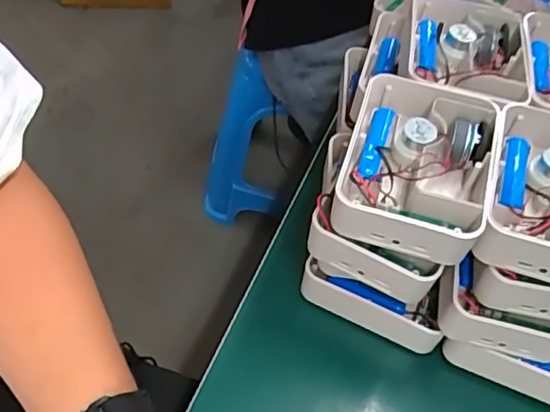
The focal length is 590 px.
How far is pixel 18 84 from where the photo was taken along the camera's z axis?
42.3 cm

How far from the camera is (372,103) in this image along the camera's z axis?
1.515 feet

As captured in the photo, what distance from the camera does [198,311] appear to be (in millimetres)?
1617

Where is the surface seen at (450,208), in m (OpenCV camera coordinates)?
(0.117, 0.002, 0.390)

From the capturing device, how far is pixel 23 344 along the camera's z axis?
0.38 m

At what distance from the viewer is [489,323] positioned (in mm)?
430

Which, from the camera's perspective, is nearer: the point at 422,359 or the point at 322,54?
the point at 422,359

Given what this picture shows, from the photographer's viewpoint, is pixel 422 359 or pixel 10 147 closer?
pixel 10 147

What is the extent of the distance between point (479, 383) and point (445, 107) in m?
0.23

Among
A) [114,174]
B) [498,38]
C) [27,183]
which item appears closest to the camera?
[27,183]

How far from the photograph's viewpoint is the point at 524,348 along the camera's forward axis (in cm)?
44.1

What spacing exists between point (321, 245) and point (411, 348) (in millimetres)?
138

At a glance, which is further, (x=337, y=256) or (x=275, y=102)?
(x=275, y=102)

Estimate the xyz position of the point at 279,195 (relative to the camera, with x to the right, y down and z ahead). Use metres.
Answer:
(0.011, -0.022, 1.316)

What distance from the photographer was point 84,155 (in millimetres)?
1727

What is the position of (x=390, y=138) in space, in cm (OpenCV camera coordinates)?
(8.6, -5.0, 43.5)

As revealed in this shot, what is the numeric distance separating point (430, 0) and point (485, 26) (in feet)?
0.17

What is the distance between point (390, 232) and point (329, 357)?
0.594ft

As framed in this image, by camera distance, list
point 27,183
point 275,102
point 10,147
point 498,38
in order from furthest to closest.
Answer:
point 275,102 > point 498,38 > point 27,183 > point 10,147

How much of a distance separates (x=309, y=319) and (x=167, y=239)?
1148 mm

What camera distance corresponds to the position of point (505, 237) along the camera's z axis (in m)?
0.38

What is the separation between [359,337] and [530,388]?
14.2 cm

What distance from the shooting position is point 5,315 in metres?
0.39
